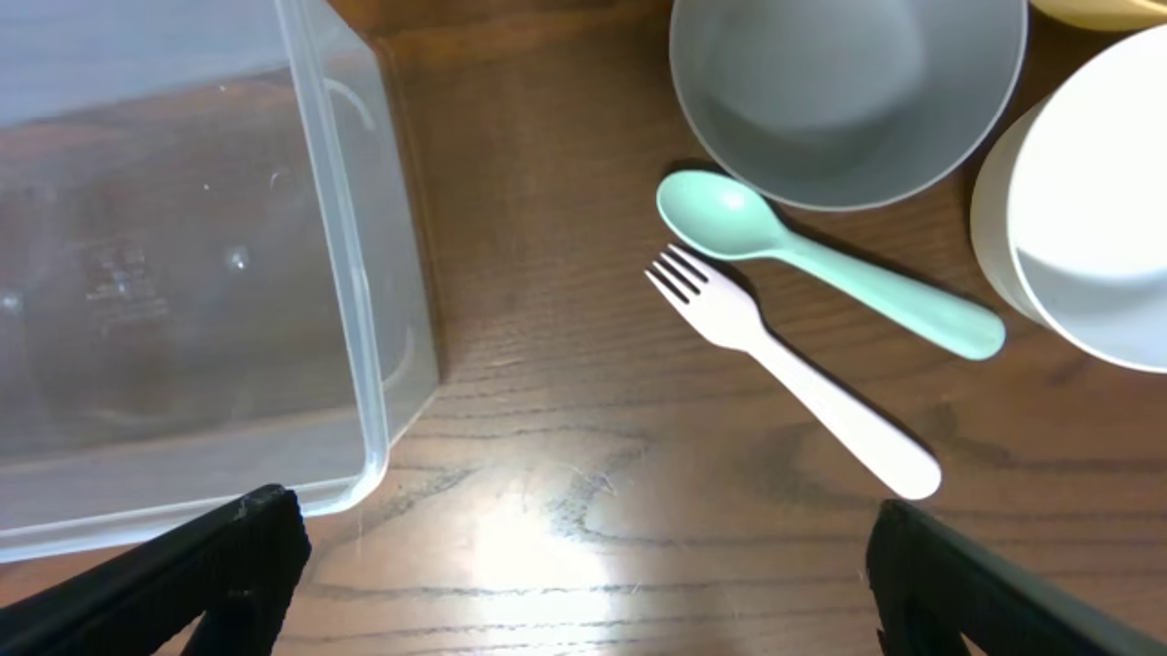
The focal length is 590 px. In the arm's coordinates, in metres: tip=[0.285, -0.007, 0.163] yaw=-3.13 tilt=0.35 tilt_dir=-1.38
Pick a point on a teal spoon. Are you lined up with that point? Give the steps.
Teal spoon: pixel (821, 265)
Going straight down, the gripper lands at: (604, 371)
Gap right in the image ≈ 0.092 m
Gap up in the image ≈ 0.048 m
Image right, in the arm's axes = (cos(yaw), sin(yaw)) = (cos(-3.13), sin(-3.13)) = (-1.000, -0.012)
Image up, in the arm's axes = (-sin(yaw), cos(yaw)) = (0.012, -1.000)
Move = gap right × image right + gap up × image up = 0.092 × (-1.000, -0.012) + 0.048 × (0.012, -1.000) = (-0.091, -0.049) m
New position = tip + move = (0.285, -0.007) + (-0.091, -0.049) = (0.194, -0.056) m
Length of the move = √((-0.091)² + (-0.049)²) = 0.103 m
Lined up (within 0.02 m)? 0.103 ≥ 0.02, so no
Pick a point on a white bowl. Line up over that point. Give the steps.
White bowl: pixel (1094, 219)
Going straight down, the gripper lands at: (604, 371)
Gap right in the image ≈ 0.206 m
Gap up in the image ≈ 0.069 m
Image right, in the arm's axes = (cos(yaw), sin(yaw)) = (cos(-3.13), sin(-3.13)) = (-1.000, -0.012)
Image up, in the arm's axes = (-sin(yaw), cos(yaw)) = (0.012, -1.000)
Move = gap right × image right + gap up × image up = 0.206 × (-1.000, -0.012) + 0.069 × (0.012, -1.000) = (-0.205, -0.071) m
New position = tip + move = (0.285, -0.007) + (-0.205, -0.071) = (0.080, -0.078) m
Length of the move = √((-0.205)² + (-0.071)²) = 0.217 m
Lined up before the move (within 0.02 m)? 0.217 ≥ 0.02, so no
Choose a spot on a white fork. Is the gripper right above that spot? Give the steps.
White fork: pixel (803, 385)
Going straight down, the gripper lands at: (604, 371)
Gap right in the image ≈ 0.088 m
Gap up in the image ≈ -0.004 m
Image right, in the arm's axes = (cos(yaw), sin(yaw)) = (cos(-3.13), sin(-3.13)) = (-1.000, -0.012)
Image up, in the arm's axes = (-sin(yaw), cos(yaw)) = (0.012, -1.000)
Move = gap right × image right + gap up × image up = 0.088 × (-1.000, -0.012) + (-0.004) × (0.012, -1.000) = (-0.088, 0.003) m
New position = tip + move = (0.285, -0.007) + (-0.088, 0.003) = (0.197, -0.004) m
Length of the move = √((-0.088)² + 0.003²) = 0.088 m
Lined up (within 0.02 m)? 0.088 ≥ 0.02, so no
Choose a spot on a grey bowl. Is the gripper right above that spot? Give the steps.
Grey bowl: pixel (839, 92)
Going straight down, the gripper lands at: (604, 371)
Gap right in the image ≈ 0.098 m
Gap up in the image ≈ 0.121 m
Image right, in the arm's axes = (cos(yaw), sin(yaw)) = (cos(-3.13), sin(-3.13)) = (-1.000, -0.012)
Image up, in the arm's axes = (-sin(yaw), cos(yaw)) = (0.012, -1.000)
Move = gap right × image right + gap up × image up = 0.098 × (-1.000, -0.012) + 0.121 × (0.012, -1.000) = (-0.097, -0.122) m
New position = tip + move = (0.285, -0.007) + (-0.097, -0.122) = (0.188, -0.129) m
Length of the move = √((-0.097)² + (-0.122)²) = 0.156 m
Lined up (within 0.02 m)? 0.156 ≥ 0.02, so no
